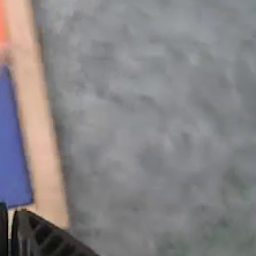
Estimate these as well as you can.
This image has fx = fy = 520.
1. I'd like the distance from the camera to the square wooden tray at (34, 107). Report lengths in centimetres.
17.7
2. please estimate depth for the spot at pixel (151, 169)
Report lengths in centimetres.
19.0
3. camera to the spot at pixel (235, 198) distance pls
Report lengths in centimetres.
19.7
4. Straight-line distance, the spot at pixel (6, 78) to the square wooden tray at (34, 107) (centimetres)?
1.4
